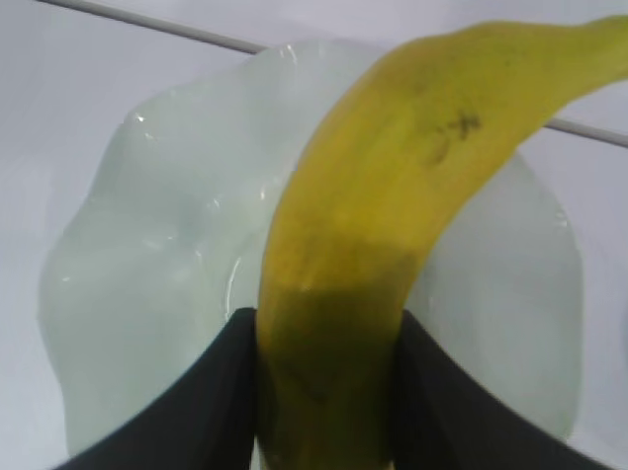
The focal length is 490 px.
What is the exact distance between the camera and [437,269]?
251 mm

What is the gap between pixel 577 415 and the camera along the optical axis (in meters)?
0.256

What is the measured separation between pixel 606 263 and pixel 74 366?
0.900 ft

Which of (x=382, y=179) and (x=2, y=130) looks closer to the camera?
(x=382, y=179)

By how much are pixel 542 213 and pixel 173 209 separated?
0.632ft

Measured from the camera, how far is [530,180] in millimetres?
264

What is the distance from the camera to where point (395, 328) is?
0.343 ft

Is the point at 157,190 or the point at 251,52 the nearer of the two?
the point at 157,190

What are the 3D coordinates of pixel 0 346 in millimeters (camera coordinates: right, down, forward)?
(-142, 50, 223)

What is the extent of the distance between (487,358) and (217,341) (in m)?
0.188

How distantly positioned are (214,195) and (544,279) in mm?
177

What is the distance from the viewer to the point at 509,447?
0.067m

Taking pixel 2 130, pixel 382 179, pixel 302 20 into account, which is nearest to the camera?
pixel 382 179

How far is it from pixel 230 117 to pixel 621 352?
0.782 feet

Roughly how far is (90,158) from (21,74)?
53 mm

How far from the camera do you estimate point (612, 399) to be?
259 mm

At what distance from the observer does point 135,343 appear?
23.0 cm

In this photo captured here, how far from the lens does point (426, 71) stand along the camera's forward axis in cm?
9.3

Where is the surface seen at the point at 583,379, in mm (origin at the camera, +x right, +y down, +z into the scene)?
(140, 75, 258)

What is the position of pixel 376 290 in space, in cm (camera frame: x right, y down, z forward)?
(1.2, 1.1, 9.5)

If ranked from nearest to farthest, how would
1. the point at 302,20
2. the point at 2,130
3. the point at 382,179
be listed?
the point at 382,179 → the point at 2,130 → the point at 302,20

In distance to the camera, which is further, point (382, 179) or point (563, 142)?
point (563, 142)

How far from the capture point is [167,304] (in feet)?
0.759
